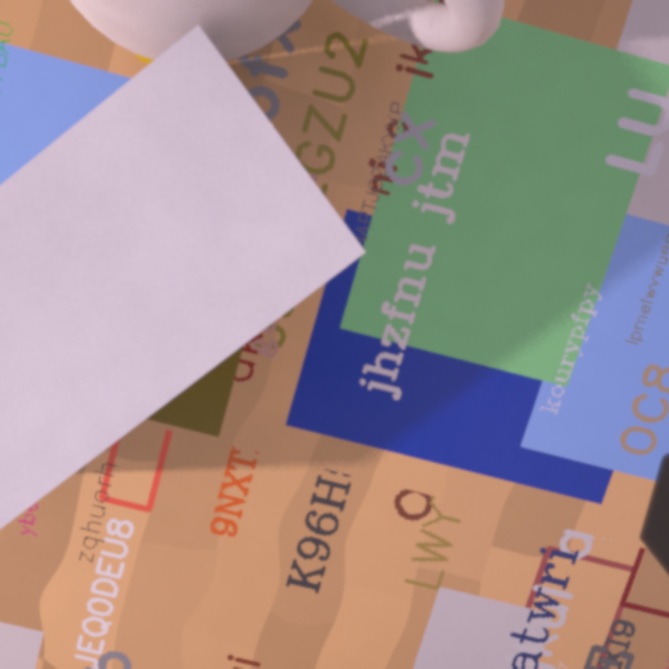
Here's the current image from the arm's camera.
tool tip to the block along axis: 72 millimetres
the block left/right from fingers: left by 36 millimetres
gripper-frame in-plane fingertip move to point [162, 68]: left by 18 millimetres, then up by 45 millimetres
fingertips → point [416, 598]: 156 millimetres
point [573, 198] side relative to gripper (left/right): right
tool tip to point [162, 68] along axis: 82 millimetres
remaining stroke from the jaw tips to point [573, 198]: 127 millimetres
